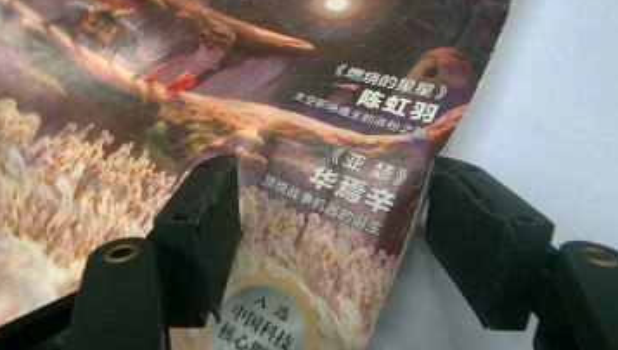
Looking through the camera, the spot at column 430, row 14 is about 125 millimeters away.
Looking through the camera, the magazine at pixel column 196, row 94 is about 123 millimeters away.
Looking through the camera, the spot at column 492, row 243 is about 68 millimeters away.
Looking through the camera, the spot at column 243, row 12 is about 147 millimeters away.
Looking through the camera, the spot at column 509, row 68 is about 138 millimeters away.
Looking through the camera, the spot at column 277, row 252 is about 91 millimeters away.
